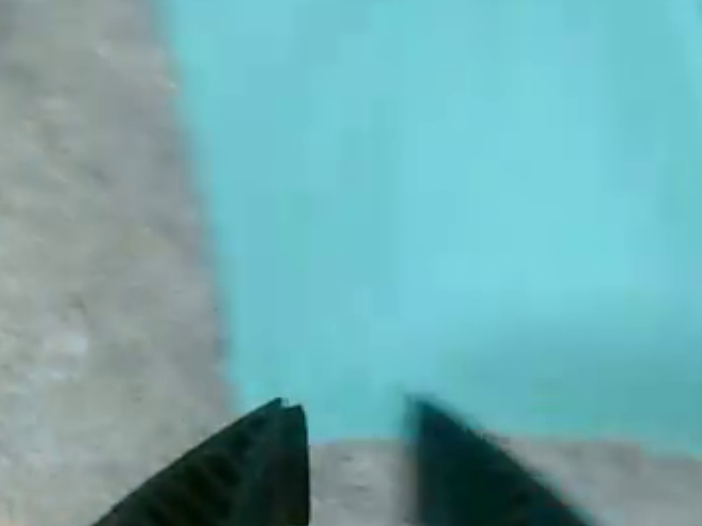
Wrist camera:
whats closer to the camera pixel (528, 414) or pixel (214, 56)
Pixel (214, 56).

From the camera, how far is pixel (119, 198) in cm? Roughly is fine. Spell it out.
Sixteen centimetres.

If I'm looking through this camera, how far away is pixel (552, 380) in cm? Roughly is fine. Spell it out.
Sixteen centimetres.

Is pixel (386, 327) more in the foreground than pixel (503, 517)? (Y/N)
N.

